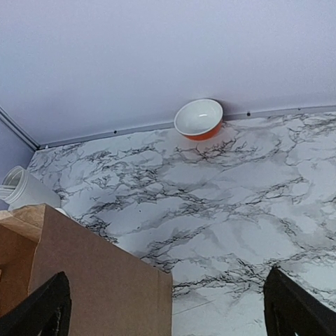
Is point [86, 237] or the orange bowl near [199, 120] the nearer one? Point [86, 237]
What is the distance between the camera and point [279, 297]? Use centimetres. 7.9 centimetres
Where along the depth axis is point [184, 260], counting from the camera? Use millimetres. 426 millimetres
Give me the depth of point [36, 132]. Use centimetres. 86.4 centimetres
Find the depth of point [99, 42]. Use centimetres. 49.1 centimetres
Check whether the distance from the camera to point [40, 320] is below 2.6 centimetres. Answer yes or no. No
